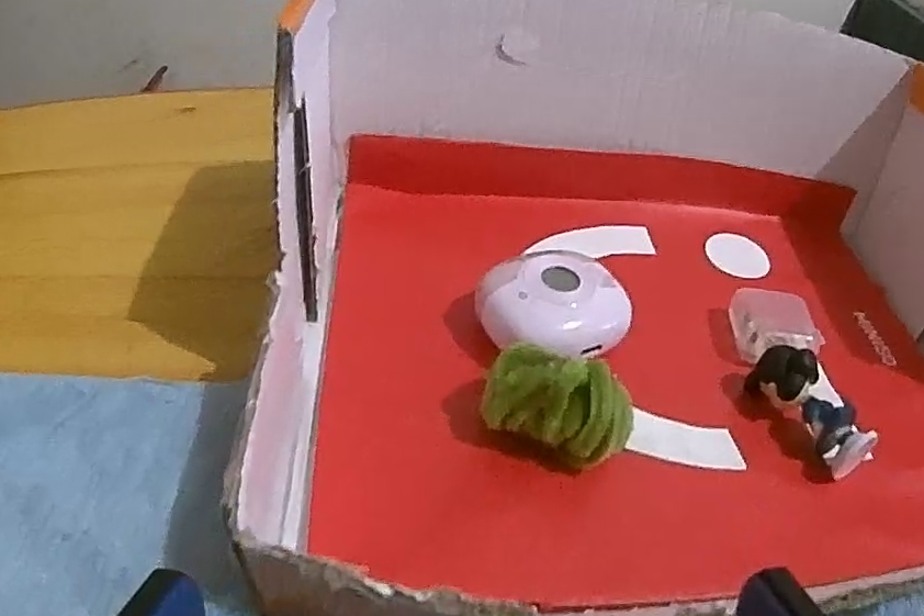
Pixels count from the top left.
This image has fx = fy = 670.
If a finger tracing straight across the picture must touch the dark-haired figurine before the green fuzzy toy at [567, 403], does it start from the left or right?
Right.
If the dark-haired figurine's image x-coordinate (increasing rightward) were mistakenly reported using the green fuzzy toy's, would the value be too large or too small?
Too small.
